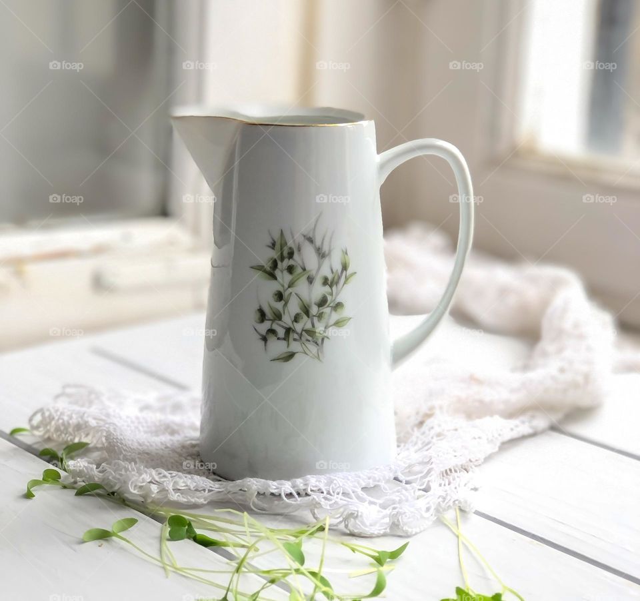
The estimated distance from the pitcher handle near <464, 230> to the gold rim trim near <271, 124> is twelve centimetres.
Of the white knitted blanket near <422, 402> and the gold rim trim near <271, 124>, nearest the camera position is the gold rim trim.
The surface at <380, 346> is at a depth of sixty-seven centimetres.
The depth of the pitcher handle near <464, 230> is sixty-seven centimetres.
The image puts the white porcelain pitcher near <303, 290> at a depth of sixty-four centimetres.
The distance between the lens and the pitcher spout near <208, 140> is sixty-six centimetres.
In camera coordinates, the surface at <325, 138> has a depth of sixty-four centimetres.
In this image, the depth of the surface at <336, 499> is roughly sixty-four centimetres.
